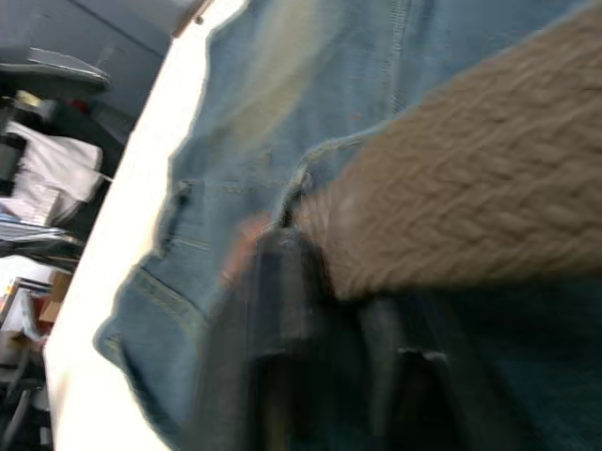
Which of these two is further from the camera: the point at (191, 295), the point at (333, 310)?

The point at (191, 295).

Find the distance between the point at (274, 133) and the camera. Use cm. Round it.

Roughly 22 centimetres.

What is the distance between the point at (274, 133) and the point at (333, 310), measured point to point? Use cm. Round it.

Roughly 17 centimetres.

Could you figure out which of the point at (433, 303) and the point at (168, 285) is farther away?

The point at (168, 285).

